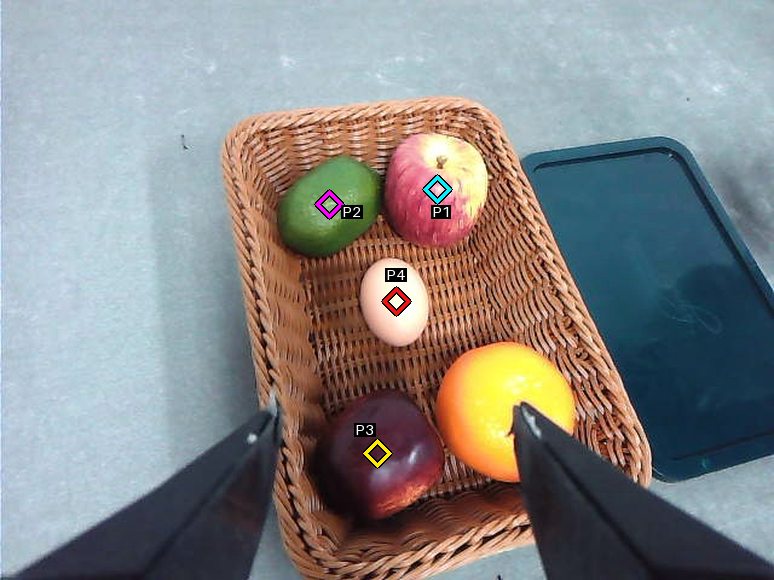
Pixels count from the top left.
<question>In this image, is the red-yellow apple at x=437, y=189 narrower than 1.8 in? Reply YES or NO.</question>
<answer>NO</answer>
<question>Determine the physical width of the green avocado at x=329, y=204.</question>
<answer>2.1 in</answer>
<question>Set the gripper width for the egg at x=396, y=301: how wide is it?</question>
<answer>1.7 in</answer>
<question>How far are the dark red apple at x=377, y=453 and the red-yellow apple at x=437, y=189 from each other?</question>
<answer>6.6 in</answer>
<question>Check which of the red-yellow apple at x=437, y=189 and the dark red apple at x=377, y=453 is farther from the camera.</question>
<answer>the red-yellow apple</answer>
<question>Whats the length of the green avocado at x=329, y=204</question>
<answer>3.1 in</answer>
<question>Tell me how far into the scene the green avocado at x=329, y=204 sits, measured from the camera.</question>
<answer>13.8 in</answer>
